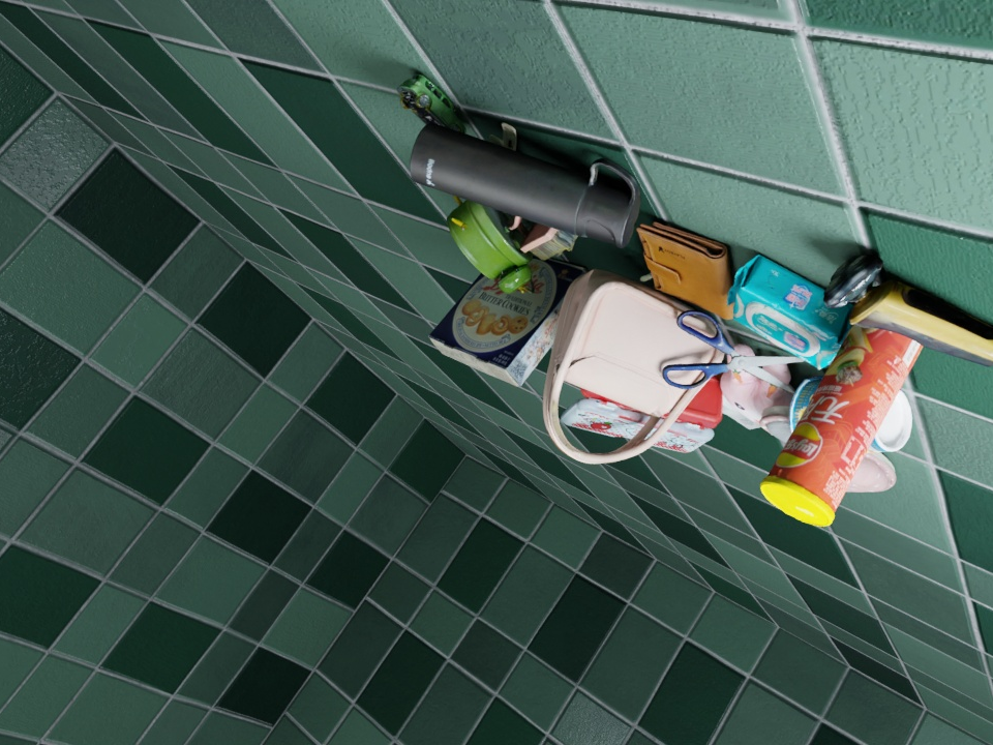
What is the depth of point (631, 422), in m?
1.22
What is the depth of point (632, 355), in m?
1.11
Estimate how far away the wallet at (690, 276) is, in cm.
105.9
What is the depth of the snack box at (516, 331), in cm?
132.1
